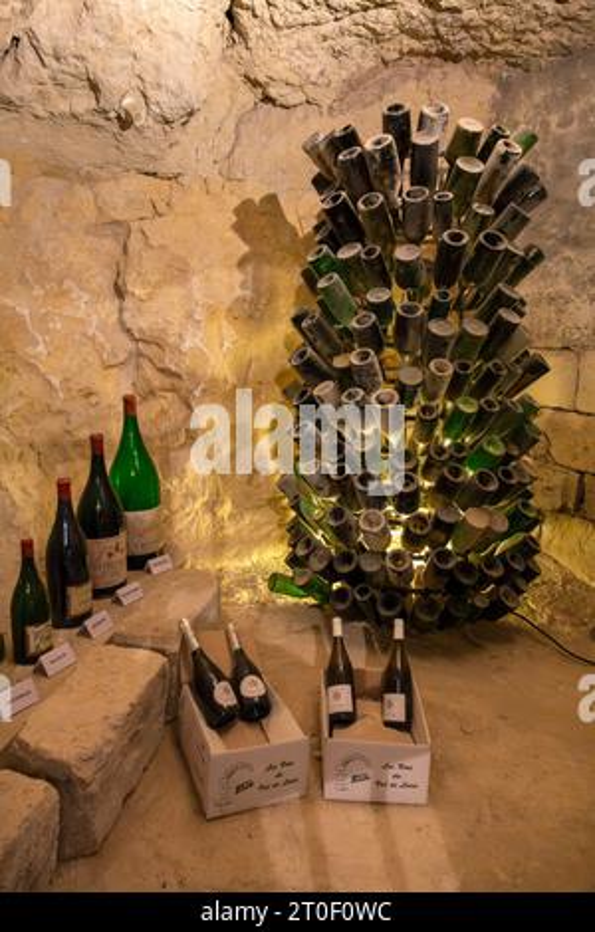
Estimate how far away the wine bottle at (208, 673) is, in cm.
150.4
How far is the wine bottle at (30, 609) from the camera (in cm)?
163.3
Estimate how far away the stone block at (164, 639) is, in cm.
177.8
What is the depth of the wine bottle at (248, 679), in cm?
147.9
